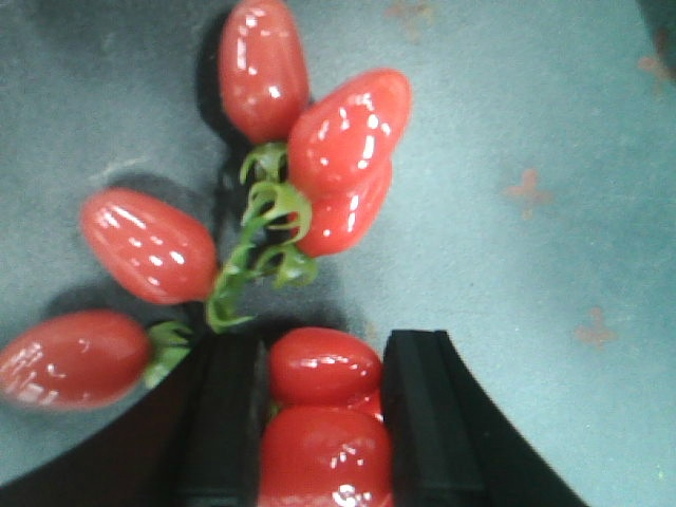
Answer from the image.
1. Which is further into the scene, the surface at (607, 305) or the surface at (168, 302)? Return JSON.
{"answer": "surface at (607, 305)"}
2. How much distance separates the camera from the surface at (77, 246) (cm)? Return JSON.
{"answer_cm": 11.8}
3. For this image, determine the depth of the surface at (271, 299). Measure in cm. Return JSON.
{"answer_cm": 13.1}
